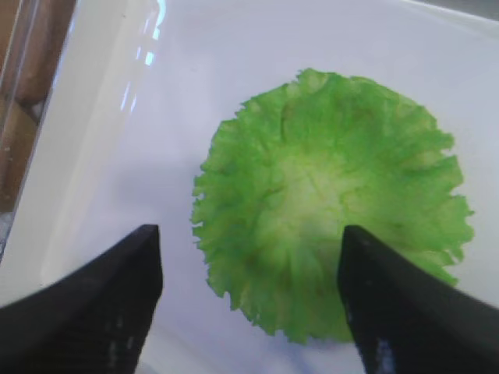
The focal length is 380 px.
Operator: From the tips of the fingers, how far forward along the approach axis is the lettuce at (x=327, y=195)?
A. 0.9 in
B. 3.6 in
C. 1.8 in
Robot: C.
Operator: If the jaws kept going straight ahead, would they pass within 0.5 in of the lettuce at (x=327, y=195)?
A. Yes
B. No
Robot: B.
